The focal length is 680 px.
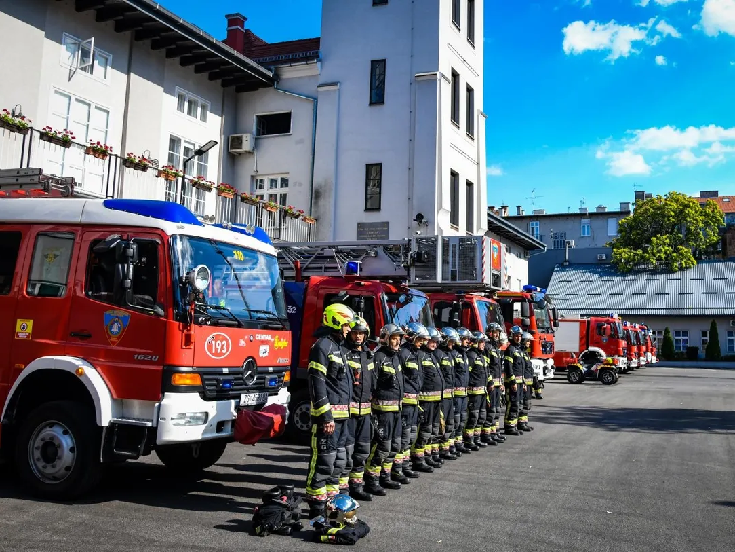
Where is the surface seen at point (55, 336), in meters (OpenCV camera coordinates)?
(-3.21, 0.62, 7.08)

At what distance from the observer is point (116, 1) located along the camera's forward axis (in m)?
16.9

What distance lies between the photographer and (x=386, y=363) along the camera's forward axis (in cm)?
774

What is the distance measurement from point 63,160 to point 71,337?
10.0 metres

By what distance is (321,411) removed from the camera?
6.52m

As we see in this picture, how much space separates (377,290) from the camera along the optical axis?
11.0 m

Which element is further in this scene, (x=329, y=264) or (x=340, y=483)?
(x=329, y=264)

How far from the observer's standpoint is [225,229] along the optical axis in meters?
7.71

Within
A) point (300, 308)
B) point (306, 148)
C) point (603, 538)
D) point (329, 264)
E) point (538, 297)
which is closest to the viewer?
point (603, 538)

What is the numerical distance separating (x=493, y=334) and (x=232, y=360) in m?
6.37

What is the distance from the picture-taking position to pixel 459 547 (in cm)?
558

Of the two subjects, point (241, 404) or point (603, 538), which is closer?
point (603, 538)

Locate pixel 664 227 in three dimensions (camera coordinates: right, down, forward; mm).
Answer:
(25243, -4155, 56605)

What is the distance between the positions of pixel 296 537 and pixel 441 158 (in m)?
16.6

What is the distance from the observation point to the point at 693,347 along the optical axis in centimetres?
4595

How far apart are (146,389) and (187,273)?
118 cm

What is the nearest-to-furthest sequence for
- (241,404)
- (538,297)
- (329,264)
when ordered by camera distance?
(241,404)
(329,264)
(538,297)

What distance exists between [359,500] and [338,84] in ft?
57.9

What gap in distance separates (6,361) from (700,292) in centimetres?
4974

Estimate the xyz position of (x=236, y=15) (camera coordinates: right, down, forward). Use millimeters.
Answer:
(-5226, -10393, 27205)

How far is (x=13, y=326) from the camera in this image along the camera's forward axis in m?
7.30

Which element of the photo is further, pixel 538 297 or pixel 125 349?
pixel 538 297

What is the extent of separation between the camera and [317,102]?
22815 millimetres
